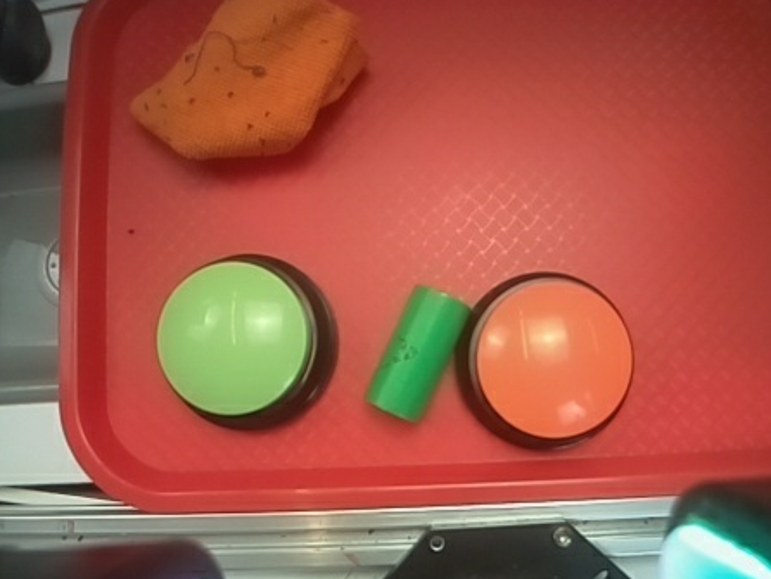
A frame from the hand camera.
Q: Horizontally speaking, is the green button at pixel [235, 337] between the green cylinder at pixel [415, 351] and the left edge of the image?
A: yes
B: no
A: A
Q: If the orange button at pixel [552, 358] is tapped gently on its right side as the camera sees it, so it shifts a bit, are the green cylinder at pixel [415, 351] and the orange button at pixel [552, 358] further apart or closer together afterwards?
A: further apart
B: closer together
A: B
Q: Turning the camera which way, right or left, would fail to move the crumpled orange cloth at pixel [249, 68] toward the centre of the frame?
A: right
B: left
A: A
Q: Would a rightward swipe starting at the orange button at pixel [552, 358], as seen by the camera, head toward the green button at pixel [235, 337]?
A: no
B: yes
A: A
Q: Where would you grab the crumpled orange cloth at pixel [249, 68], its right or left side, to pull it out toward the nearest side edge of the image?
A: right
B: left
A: B
